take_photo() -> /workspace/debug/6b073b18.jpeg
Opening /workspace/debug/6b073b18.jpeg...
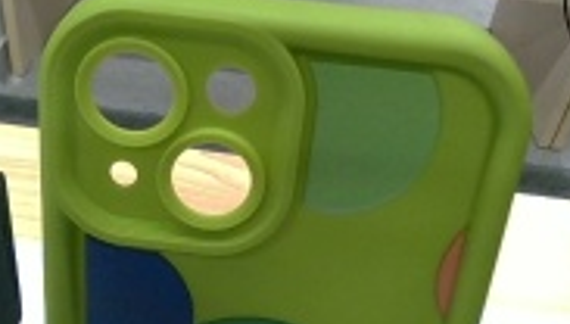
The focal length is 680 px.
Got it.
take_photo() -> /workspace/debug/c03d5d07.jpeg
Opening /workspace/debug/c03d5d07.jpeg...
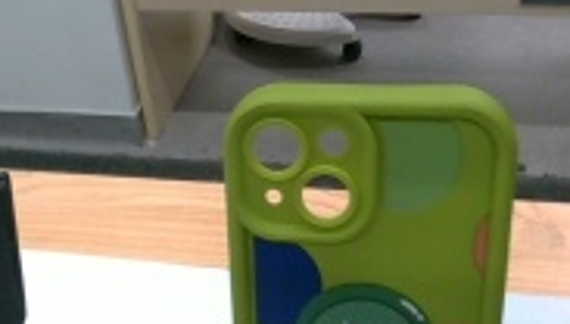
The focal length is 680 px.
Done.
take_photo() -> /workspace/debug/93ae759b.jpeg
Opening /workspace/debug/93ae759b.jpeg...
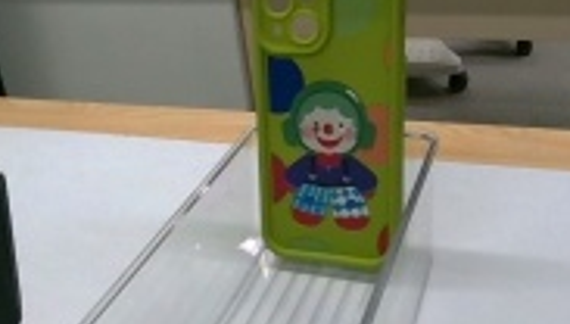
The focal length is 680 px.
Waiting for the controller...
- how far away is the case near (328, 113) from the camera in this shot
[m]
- Somewhere near 0.339 meters.
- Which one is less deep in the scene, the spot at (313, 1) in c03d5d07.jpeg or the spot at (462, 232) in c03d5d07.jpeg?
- the spot at (462, 232) in c03d5d07.jpeg
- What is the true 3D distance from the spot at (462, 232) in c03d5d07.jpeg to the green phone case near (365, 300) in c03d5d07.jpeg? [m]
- Estimated: 0.034 meters.
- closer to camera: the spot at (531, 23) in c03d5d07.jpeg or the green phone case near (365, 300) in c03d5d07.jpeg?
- The green phone case near (365, 300) in c03d5d07.jpeg, I think.
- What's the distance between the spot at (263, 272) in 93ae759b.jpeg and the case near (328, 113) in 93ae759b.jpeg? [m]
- About 0.096 meters, straight-line.
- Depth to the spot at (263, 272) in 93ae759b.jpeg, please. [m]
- About 0.370 meters from the camera.
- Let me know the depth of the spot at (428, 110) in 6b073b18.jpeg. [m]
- Around 0.104 meters.
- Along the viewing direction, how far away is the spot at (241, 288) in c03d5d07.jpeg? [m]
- It's roughly 0.196 meters from the lens.
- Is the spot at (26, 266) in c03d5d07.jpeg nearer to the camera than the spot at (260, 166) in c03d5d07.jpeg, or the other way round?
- The closer one is the spot at (260, 166) in c03d5d07.jpeg.
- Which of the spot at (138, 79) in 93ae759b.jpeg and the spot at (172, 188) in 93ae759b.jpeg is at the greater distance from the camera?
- The spot at (138, 79) in 93ae759b.jpeg, by depth.
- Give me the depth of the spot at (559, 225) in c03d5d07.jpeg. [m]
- The depth is 0.382 meters.
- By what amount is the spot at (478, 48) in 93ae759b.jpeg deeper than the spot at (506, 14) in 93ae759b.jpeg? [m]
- Roughly 0.859 meters farther from the camera.
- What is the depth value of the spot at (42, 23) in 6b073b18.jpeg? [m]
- Close to 1.546 meters.
